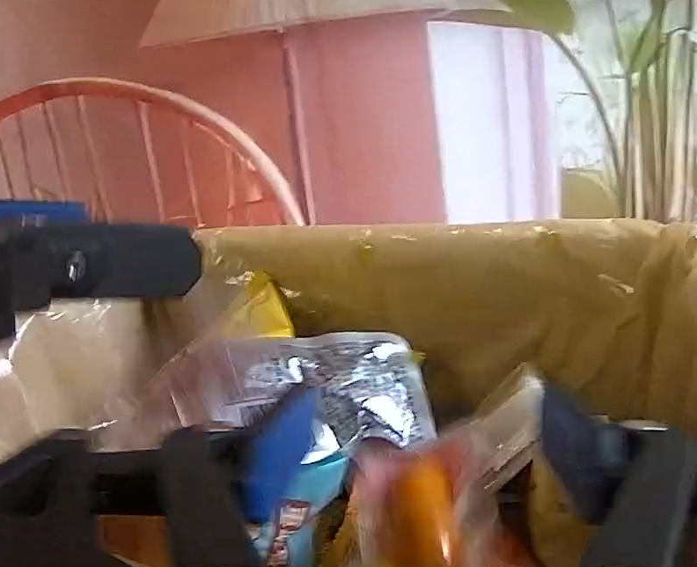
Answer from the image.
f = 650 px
please estimate depth for the surface at (93, 57)
Measure in centimetres. Answer: 49.3
Does the surface at (139, 10) lie beyond 95 centimeters of the camera? Answer: no
What is the depth value of the surface at (505, 321) in centimetres? Answer: 30.0
I'm wondering how far the surface at (93, 57) is from the surface at (139, 10). Measure in centimetres. Answer: 5.7
what is distance of the surface at (59, 112) to the camera
Measure in centimetres. Answer: 51.4
Depth check: which is nearer the camera, the surface at (126, 145) or the surface at (200, 490)? Answer: surface at (200, 490)
Say the depth of the surface at (653, 25). Measure in centimetres. Answer: 44.8
How far is the surface at (505, 321) away from the surface at (200, 490) in centimetres? Answer: 23.9
